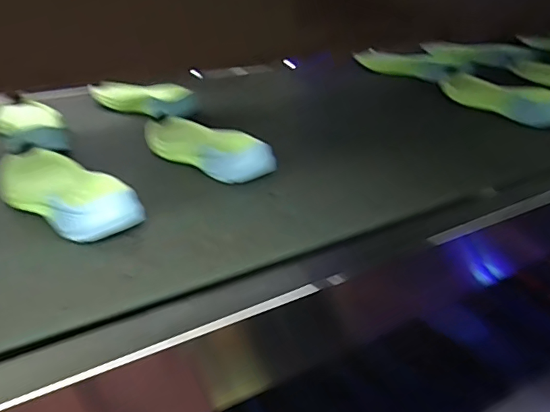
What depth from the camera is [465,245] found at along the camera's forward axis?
1028 mm

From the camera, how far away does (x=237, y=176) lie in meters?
0.593

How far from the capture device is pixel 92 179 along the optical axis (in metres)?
0.548

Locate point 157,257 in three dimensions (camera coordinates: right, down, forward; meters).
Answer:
(-0.114, 0.050, 0.455)

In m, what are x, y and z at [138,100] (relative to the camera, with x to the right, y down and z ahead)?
(-0.241, -0.187, 0.832)

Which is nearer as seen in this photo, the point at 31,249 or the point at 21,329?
the point at 21,329

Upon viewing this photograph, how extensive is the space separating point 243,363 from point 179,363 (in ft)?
0.367

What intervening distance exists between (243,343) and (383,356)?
1.101 ft

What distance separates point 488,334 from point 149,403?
63.9cm

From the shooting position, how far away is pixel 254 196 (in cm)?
57.2

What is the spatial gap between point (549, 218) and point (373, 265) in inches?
24.88

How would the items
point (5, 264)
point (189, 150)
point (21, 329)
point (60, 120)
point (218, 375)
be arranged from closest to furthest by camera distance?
point (21, 329) → point (5, 264) → point (189, 150) → point (60, 120) → point (218, 375)

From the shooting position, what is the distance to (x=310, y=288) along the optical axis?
0.399m

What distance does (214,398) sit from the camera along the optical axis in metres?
0.760

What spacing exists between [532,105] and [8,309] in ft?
3.036

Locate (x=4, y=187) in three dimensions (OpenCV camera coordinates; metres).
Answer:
(-0.317, -0.022, 0.545)

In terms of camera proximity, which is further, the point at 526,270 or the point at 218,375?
the point at 526,270

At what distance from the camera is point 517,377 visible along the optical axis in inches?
35.00

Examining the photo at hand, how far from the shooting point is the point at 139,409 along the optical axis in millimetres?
724

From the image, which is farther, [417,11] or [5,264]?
[417,11]

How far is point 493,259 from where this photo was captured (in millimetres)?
1043

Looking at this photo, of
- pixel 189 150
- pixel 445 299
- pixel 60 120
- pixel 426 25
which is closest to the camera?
pixel 189 150

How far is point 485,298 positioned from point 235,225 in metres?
0.697
